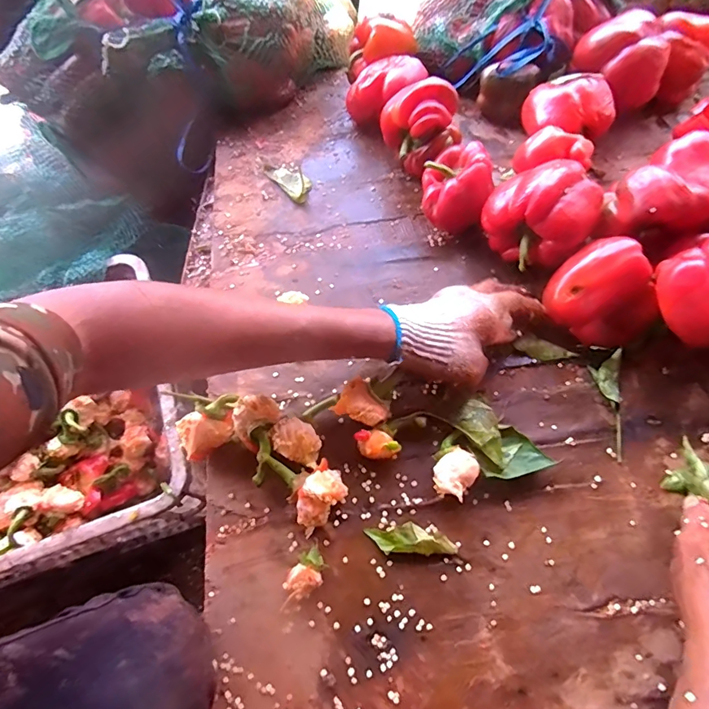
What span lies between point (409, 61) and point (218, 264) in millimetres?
353

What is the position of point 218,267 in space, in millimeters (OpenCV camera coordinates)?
(-153, -98, 501)

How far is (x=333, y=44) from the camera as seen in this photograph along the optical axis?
0.647m

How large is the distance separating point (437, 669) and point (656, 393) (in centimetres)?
31.8

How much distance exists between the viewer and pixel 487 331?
1.268 feet

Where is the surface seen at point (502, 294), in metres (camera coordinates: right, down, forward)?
(0.141, -0.057, 0.423)

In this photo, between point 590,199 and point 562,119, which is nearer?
point 590,199

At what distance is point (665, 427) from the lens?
41.3 centimetres

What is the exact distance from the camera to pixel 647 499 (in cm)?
38.9

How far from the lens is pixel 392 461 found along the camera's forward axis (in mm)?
408

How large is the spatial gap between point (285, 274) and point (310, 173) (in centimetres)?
15.7

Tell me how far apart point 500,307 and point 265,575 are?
1.032ft

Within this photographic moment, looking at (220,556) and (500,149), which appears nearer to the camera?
(220,556)

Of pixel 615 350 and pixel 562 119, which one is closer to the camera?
pixel 615 350

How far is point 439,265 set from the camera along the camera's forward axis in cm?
49.7

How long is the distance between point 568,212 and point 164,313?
36.5cm

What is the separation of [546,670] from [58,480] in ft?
2.041

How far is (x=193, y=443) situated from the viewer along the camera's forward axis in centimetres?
38.3

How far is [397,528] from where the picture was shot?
15.06 inches

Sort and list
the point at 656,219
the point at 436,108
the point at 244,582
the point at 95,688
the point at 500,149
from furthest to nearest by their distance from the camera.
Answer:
the point at 500,149, the point at 436,108, the point at 656,219, the point at 244,582, the point at 95,688

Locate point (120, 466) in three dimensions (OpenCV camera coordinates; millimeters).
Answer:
(-326, 156, 618)

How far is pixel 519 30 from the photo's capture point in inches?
21.65

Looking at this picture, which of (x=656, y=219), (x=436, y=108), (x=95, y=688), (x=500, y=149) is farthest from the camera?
(x=500, y=149)
